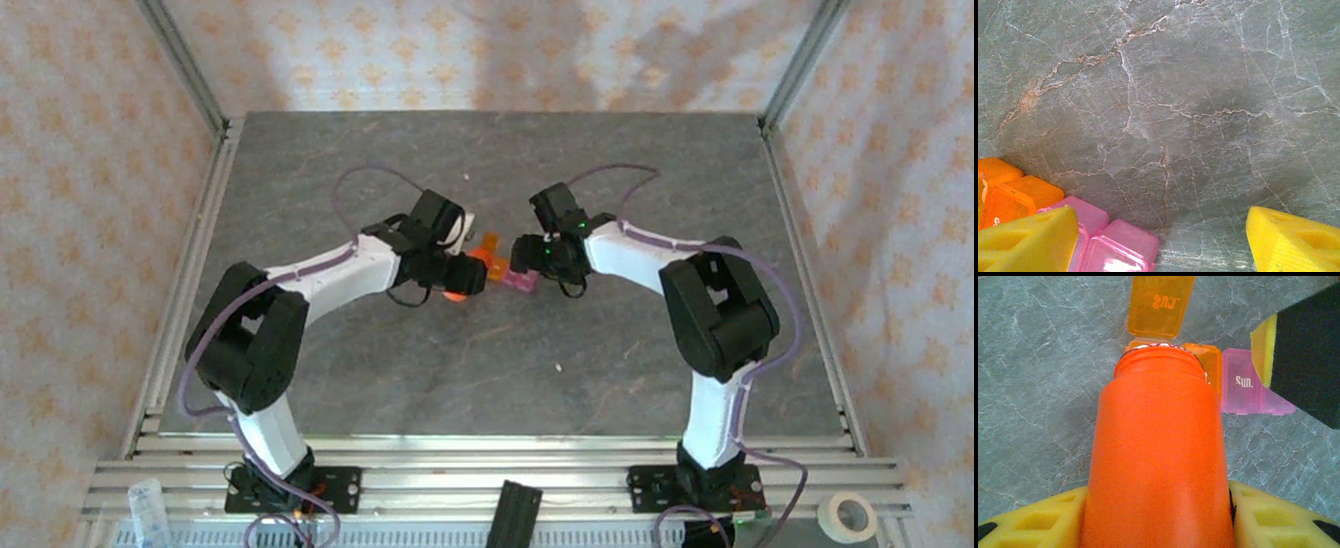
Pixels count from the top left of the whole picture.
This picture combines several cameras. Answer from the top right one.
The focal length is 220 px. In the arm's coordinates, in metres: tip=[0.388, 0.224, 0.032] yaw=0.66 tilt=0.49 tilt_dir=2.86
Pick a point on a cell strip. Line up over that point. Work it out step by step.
Cell strip: at (1122, 246)
Where the gripper would land: (1170, 205)
Gap right in the picture ≈ -0.016 m
Gap up in the picture ≈ -0.012 m
Picture right, in the arm's axes = (cos(yaw), sin(yaw)) = (cos(0.66), sin(0.66)) = (0.790, 0.613)
Picture up, in the arm's axes = (-sin(yaw), cos(yaw)) = (-0.613, 0.790)
Move = gap right × picture right + gap up × picture up = -0.016 × (0.790, 0.613) + (-0.012) × (-0.613, 0.790) = (-0.005, -0.019) m
Target = tip + move = (0.388, 0.224) + (-0.005, -0.019) = (0.383, 0.205) m
Distance to move = √((-0.005)² + (-0.019)²) = 0.01965 m
Lined up before moving (within 0.02 m)? 0.01965 < 0.02, so yes
